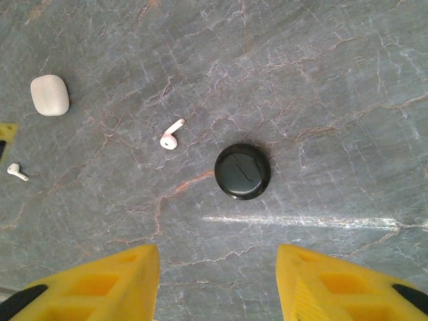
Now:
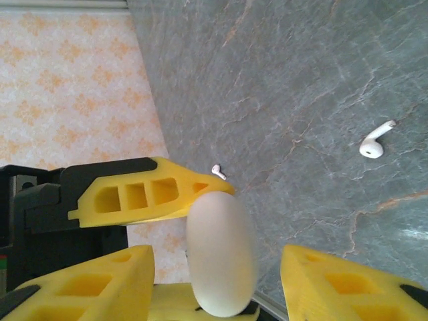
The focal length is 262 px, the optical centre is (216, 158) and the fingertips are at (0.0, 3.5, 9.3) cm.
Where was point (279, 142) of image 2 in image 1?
[92, 137]
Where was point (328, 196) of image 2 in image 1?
[137, 186]
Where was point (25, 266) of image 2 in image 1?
out of view
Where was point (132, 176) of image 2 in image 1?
out of view
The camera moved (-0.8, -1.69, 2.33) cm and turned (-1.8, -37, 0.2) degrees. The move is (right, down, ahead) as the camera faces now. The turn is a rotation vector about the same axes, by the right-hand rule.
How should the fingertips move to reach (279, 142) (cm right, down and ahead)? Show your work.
In image 1: (92, 137)
Lens distortion: small
With the camera's turn undone = (92, 137) rotated by (1.8, 37, -0.2) degrees = (270, 130)
Disparity in y = 130 - 142 = -12 px
Pixels from centre = 130 - 158 = -28 px
Depth = (focal length * move down - pixels from centre * move ahead) / disparity = (262 * (-1.69) - (-28) * 2.33) / (-12) = (-442.78 - (-65.24)) / (-12) = -377.54 / (-12) = 31.5 cm
Right of the camera = (x - centre x) * depth / focal length = (279 - 216) * 31.5 / 262 = 7.6 cm
Down from the camera = (y - centre y) * depth / focal length = (142 - 158) * 31.5 / 262 = -1.9 cm
From the fingertips = (right, down, depth) - fingertips = (7.6, -1.9, 31.5) - (0.0, 3.5, 9.3) = (7.6, -5.4, 22.2) cm
Between the fingers? no
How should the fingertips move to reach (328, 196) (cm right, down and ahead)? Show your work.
In image 1: (137, 186)
Lens distortion: small
With the camera's turn undone = (137, 186) rotated by (1.8, 37, -0.2) degrees = (313, 178)
Disparity in y = 178 - 196 = -18 px
Pixels from centre = 178 - 158 = 20 px
Depth = (focal length * move down - pixels from centre * move ahead) / disparity = (262 * (-1.69) - 20 * 2.33) / (-18) = (-442.78 - 46.6) / (-18) = -489.38 / (-18) = 27.2 cm
Right of the camera = (x - centre x) * depth / focal length = (328 - 216) * 27.2 / 262 = 11.6 cm
Down from the camera = (y - centre y) * depth / focal length = (196 - 158) * 27.2 / 262 = 3.9 cm
From the fingertips = (right, down, depth) - fingertips = (11.6, 3.9, 27.2) - (0.0, 3.5, 9.3) = (11.6, 0.4, 17.9) cm
Between the fingers? no
